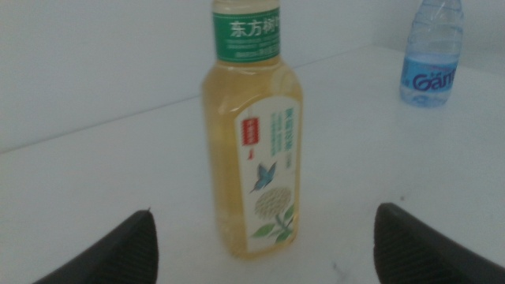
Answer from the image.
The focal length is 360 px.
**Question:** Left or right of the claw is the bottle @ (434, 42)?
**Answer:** Right

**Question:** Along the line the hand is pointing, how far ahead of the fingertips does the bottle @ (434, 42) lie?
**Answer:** 33.9 cm

